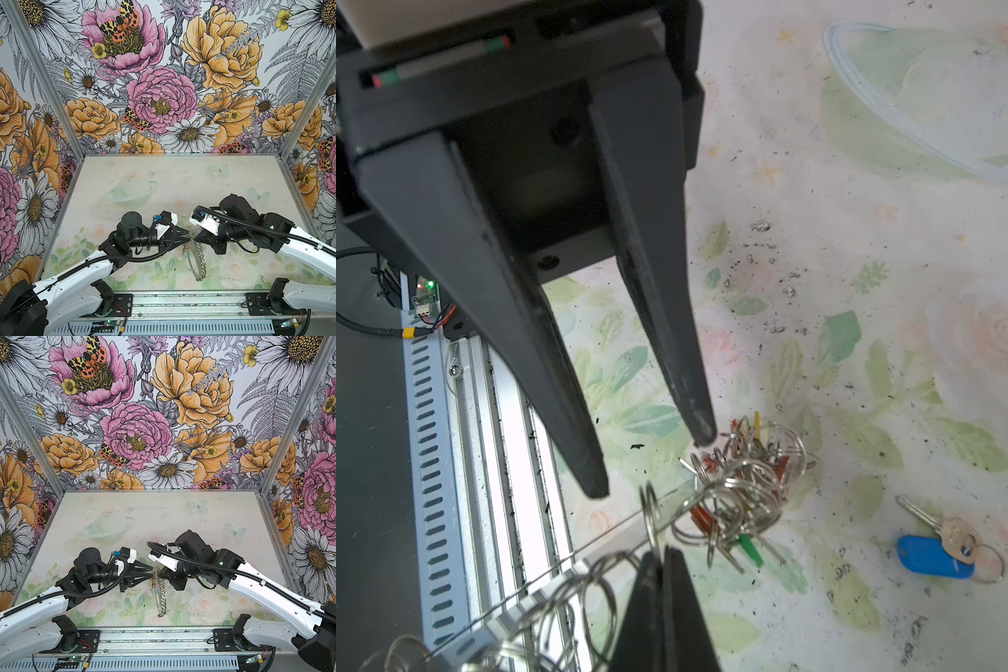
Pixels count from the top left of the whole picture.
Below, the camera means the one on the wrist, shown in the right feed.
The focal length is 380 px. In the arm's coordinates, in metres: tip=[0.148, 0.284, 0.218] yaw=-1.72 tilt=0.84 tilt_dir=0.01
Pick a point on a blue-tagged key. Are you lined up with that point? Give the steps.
Blue-tagged key: at (931, 557)
Where the gripper would land if it went straight down: (703, 527)
Offset right in the picture: about 0.153 m
Offset up in the picture: about -0.016 m
Picture right, in the arm's axes = (cos(yaw), sin(yaw)) = (cos(-1.72), sin(-1.72)) = (-0.149, -0.989)
Picture up, in the arm's axes = (-sin(yaw), cos(yaw)) = (0.989, -0.149)
Move = offset right * picture right + offset up * picture up = 0.153 * (-0.149, -0.989) + (-0.016) * (0.989, -0.149) = (-0.039, -0.149) m
Goal = tip + move = (0.148, 0.284) + (-0.039, -0.149) = (0.109, 0.135) m
Distance to move = sqrt((-0.039)^2 + (-0.149)^2) = 0.154 m
Lined up (within 0.02 m)? 0.154 >= 0.02, so no
